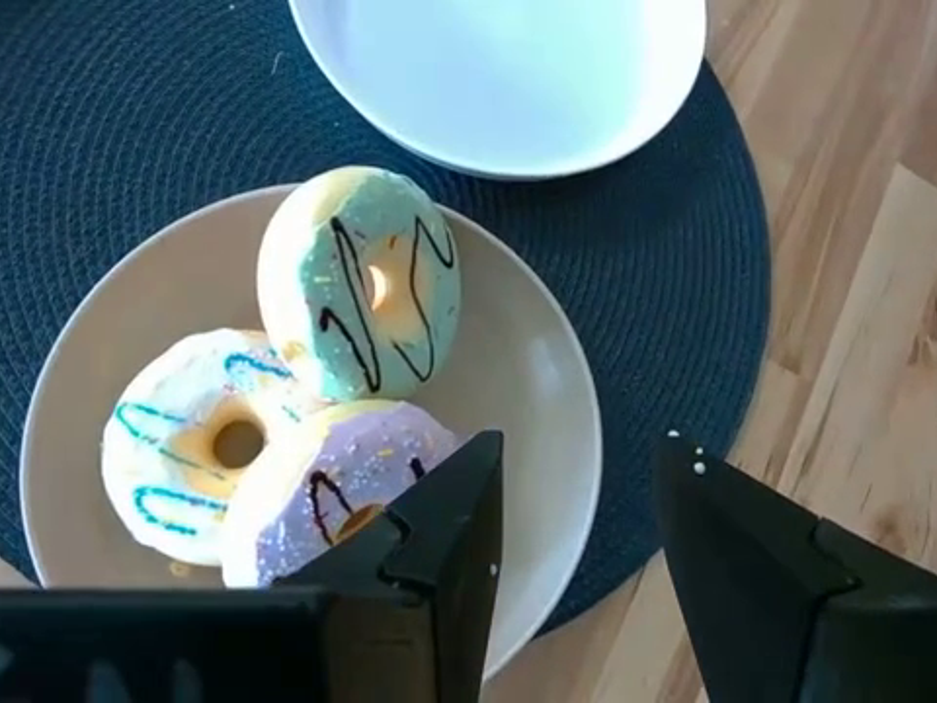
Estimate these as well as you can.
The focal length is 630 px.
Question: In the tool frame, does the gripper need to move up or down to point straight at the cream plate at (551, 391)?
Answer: down

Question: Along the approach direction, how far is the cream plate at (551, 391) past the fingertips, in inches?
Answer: 5.7

